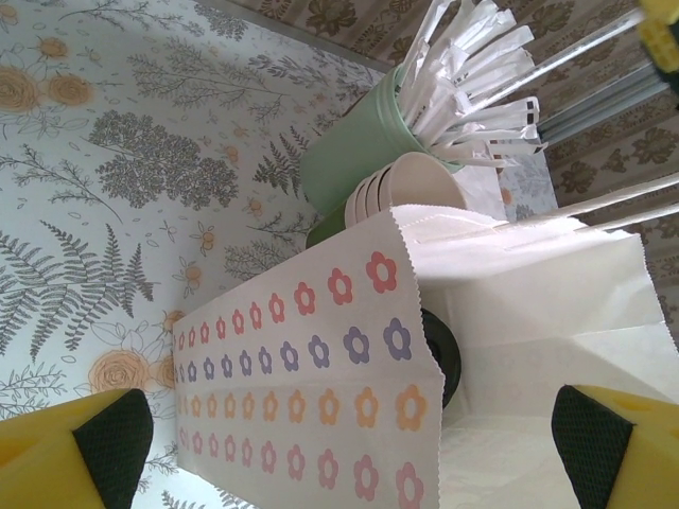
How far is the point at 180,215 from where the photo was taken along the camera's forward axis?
369 millimetres

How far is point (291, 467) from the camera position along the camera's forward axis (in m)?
0.18

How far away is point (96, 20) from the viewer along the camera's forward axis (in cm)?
37.2

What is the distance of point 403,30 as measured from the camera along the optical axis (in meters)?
0.57

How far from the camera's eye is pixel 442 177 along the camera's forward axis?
0.35 meters

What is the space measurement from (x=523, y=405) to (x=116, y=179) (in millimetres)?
372

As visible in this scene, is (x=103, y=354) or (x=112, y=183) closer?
(x=103, y=354)

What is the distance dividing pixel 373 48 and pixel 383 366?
0.57 m

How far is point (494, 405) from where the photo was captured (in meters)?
0.32

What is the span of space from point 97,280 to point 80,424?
283 mm

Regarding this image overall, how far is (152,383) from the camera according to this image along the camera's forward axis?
32.1 cm

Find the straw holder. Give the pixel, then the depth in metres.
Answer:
[350, 159], 0.390 metres

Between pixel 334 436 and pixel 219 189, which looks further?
pixel 219 189

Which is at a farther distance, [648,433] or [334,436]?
[334,436]

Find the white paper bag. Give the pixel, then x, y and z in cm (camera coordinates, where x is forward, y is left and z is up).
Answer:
(317, 392), at (16.0, 1.0, -5.3)

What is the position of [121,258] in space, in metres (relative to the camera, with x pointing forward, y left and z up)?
(0.332, 0.179, -0.002)

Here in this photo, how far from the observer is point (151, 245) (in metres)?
0.35

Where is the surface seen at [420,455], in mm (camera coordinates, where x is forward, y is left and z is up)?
(117, -22, -57)

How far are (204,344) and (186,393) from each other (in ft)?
0.19
